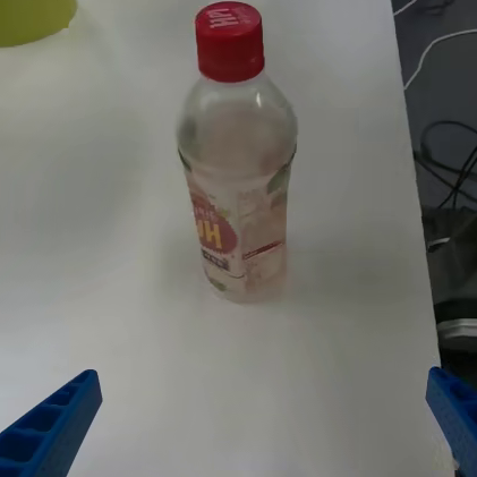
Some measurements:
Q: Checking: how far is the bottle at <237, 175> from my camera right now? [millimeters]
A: approximately 233 mm
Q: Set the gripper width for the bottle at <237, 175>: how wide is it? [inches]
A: approximately 2.5 in
